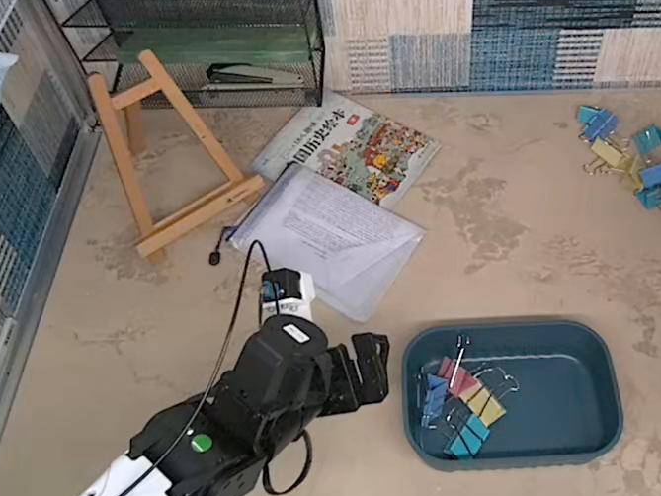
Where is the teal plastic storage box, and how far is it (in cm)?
(573, 418), 89.3 cm
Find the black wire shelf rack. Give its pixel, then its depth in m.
(252, 19), 1.139 m
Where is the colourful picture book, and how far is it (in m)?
(378, 155), 1.139 m
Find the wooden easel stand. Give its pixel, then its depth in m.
(241, 189), 1.050 m
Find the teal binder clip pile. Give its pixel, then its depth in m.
(652, 136), 1.112 m
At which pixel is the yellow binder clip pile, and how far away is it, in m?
(608, 153), 1.140 m
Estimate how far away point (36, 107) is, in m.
1.117
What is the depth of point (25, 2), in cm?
86.2
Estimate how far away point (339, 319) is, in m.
0.974
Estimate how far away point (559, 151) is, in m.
1.153
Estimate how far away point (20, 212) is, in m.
1.064
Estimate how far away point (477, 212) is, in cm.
108.4
